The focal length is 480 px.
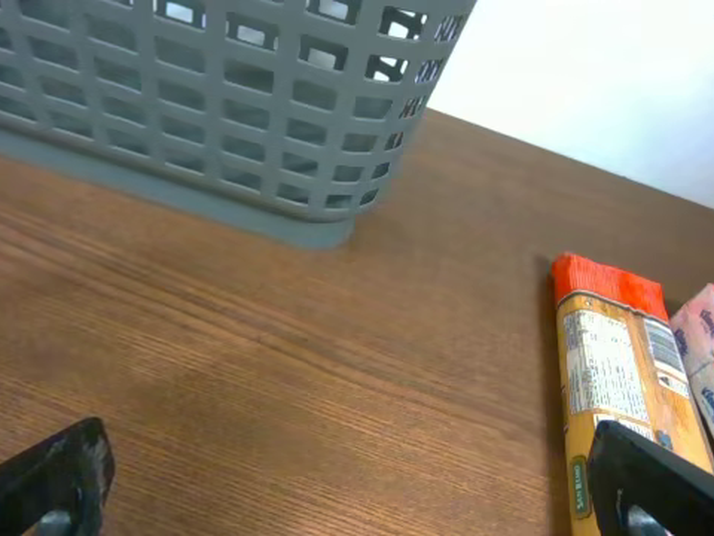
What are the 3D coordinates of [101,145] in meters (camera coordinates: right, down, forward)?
(-0.159, -0.076, 0.297)

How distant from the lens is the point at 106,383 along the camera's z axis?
23.9 cm

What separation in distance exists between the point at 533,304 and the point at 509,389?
0.294 ft

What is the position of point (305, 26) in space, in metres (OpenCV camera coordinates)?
(-0.023, -0.110, 0.217)

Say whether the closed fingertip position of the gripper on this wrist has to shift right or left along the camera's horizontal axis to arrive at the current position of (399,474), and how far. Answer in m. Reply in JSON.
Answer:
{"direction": "right", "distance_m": 0.023}

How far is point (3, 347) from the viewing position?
0.780 feet

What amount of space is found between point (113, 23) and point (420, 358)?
249 millimetres

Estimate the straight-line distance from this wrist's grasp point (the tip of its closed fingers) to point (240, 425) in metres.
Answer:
0.163

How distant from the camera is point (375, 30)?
8.49 inches

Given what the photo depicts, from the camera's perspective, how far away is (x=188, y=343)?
267 millimetres

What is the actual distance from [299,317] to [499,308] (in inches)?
5.90

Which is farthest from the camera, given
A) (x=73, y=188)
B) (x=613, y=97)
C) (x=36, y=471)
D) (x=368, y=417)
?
(x=613, y=97)

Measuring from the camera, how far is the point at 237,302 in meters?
0.296

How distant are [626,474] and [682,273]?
1.510 ft

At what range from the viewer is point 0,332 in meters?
0.243

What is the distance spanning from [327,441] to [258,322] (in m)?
0.083

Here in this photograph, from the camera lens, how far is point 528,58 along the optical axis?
0.526 m

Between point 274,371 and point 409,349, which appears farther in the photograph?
point 409,349

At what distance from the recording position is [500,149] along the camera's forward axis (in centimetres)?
54.9

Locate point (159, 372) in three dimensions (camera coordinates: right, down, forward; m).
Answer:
(-0.103, 0.055, 0.250)

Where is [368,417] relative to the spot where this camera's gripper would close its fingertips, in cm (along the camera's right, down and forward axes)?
(0.7, 4.7, 16.8)

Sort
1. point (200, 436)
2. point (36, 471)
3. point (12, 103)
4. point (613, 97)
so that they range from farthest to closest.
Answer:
point (613, 97) > point (12, 103) > point (200, 436) > point (36, 471)

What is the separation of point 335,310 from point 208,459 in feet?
0.396

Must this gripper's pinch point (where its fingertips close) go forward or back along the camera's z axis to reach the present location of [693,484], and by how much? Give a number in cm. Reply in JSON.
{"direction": "back", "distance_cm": 2.6}

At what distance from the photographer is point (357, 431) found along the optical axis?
0.840 ft

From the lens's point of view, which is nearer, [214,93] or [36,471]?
[36,471]
